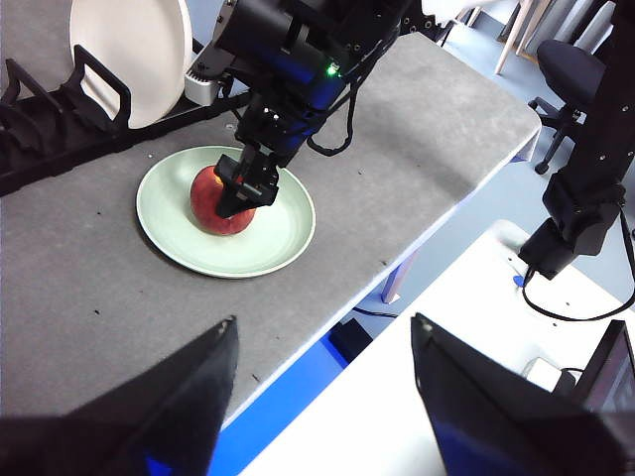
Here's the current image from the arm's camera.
What distance is the cream-white plate near x=130, y=56 from the camera at?
That's 55.7 cm.
What distance is the apple near x=220, y=197 from the camera at?
That's 45.9 cm.
What distance is the rack near x=60, y=130 from the camera at?
That's 48.3 cm.
What distance is the surface at x=596, y=187 from the camera at?
That's 51.8 cm.
